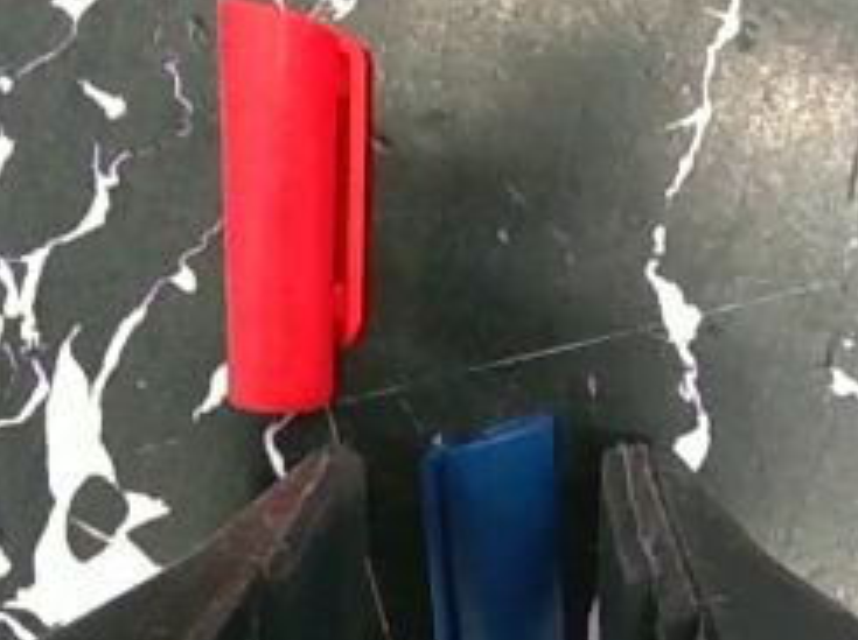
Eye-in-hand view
Operator: Relative to the red cap at (x=292, y=75), which way is the blue pen cap at (x=488, y=487) in the photo: right or left?
Robot: right
Operator: Is the gripper opening of 3.4 cm too narrow to fit around the red cap at (x=292, y=75)? Write 1 for yes and 0 for no.
Robot: 0
Operator: Ignoring horizontal offset, is the red cap at (x=292, y=75) down or up from the blue pen cap at (x=488, y=487) in the frame?
Robot: up
